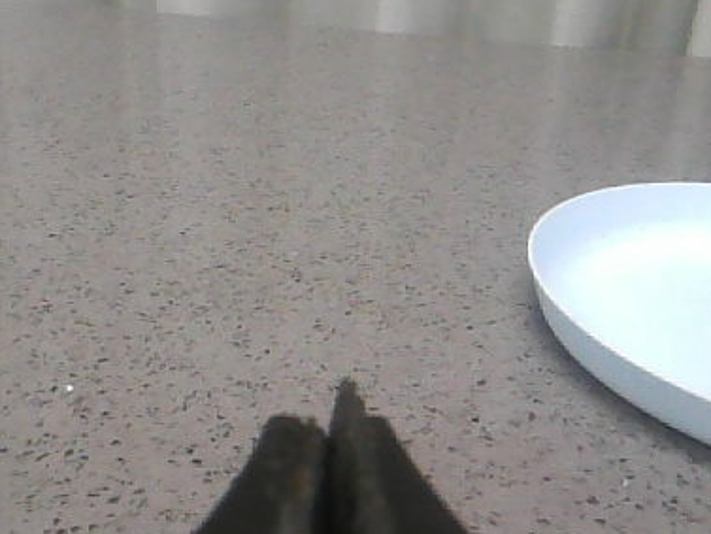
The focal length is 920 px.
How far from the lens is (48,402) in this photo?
24.9cm

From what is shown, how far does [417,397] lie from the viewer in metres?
0.27

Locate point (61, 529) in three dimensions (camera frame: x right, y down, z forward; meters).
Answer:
(-0.066, 0.059, 0.207)

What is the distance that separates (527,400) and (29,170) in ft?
0.81

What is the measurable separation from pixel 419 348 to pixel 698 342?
0.09 m

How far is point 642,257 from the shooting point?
365 mm

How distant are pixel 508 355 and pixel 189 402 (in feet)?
0.33

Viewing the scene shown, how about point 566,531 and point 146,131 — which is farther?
point 146,131

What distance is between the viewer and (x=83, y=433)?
0.783 ft

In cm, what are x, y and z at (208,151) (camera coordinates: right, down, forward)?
(-7.1, -5.5, 44.2)

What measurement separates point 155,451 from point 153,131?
26.3cm

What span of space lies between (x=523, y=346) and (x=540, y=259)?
38mm

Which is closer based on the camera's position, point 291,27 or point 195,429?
point 195,429

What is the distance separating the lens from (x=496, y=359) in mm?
289

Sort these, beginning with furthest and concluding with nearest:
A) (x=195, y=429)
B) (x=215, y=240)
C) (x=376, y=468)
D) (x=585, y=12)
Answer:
(x=585, y=12) → (x=215, y=240) → (x=195, y=429) → (x=376, y=468)

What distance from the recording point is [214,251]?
1.127 feet

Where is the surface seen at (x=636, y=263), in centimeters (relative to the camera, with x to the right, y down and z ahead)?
(10.8, -0.1, 36.1)

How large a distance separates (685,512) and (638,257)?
0.15 m

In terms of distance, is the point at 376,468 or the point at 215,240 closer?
the point at 376,468

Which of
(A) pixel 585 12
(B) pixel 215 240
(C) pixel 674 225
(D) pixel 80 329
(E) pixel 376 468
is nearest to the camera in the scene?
(E) pixel 376 468

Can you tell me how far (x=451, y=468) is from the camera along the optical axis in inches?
9.37

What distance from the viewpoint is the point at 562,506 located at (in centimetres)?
22.9

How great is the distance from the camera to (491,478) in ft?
0.78
